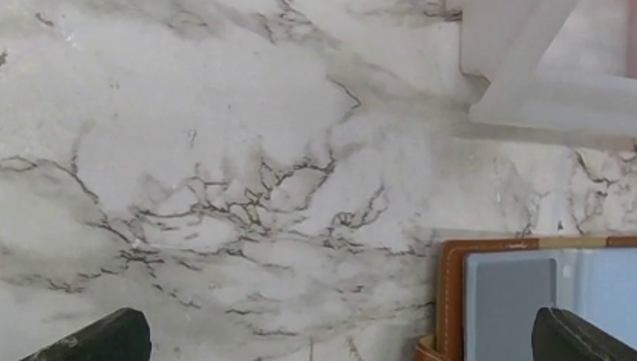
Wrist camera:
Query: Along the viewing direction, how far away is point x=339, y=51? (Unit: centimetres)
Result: 27.1
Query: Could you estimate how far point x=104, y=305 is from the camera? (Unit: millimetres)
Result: 233
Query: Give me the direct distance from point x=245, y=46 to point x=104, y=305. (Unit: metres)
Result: 0.107
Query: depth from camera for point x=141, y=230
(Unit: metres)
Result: 0.239
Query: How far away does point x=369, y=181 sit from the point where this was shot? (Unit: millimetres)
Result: 273
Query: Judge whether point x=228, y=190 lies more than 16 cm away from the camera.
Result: Yes.
